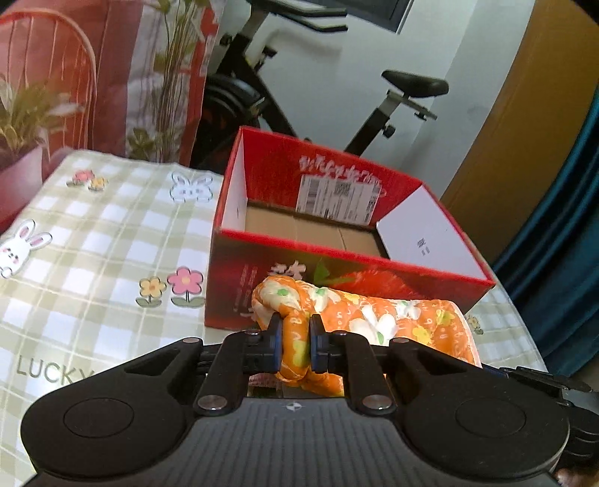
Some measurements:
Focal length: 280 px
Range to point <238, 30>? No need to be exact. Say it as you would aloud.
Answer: Seventy-nine centimetres
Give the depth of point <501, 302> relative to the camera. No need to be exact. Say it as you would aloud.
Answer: Forty-eight centimetres
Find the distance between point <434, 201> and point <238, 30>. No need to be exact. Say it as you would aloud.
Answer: Ninety-six centimetres
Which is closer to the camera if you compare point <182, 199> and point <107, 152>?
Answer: Point <182, 199>
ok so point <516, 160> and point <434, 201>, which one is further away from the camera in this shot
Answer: Point <516, 160>
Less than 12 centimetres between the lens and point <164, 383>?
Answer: Yep
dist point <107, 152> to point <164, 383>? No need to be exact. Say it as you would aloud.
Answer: Sixty-eight centimetres
